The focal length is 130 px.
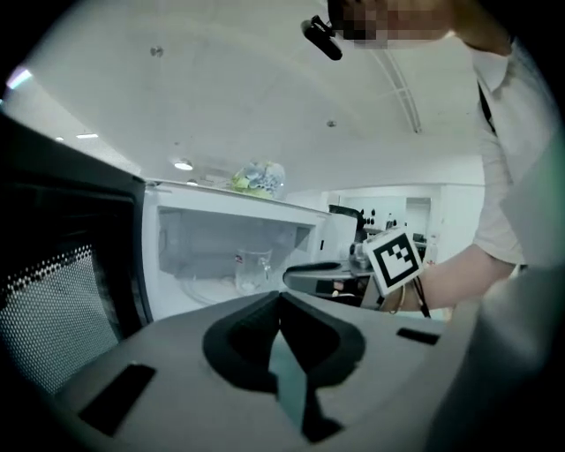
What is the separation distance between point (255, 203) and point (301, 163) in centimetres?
508.0

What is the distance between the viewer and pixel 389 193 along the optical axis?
3.652 m

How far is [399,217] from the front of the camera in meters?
3.656

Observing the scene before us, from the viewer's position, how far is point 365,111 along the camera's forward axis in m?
2.051

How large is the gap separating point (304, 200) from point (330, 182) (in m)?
1.534

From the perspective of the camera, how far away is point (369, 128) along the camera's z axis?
2.499m

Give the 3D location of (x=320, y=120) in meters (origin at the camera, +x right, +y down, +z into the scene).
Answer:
(0.918, -2.541, 2.681)

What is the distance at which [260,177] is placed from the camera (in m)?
0.235

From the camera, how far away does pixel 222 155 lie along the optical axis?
14.607 feet

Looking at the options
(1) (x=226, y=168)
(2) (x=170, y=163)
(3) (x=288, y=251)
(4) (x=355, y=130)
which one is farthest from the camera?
(1) (x=226, y=168)

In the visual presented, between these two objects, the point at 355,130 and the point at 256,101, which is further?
the point at 355,130

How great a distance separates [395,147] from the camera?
91.37 inches

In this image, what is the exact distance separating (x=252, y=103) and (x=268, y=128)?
89.6cm

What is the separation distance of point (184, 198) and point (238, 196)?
72 millimetres

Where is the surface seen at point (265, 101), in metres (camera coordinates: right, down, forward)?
(-0.367, -2.680, 2.271)

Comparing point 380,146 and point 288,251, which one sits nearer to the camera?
point 288,251

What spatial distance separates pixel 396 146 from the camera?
2.286 meters

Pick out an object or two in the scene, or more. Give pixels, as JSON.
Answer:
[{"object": "round plate", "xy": [208, 286]}, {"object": "cup", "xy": [252, 270]}]
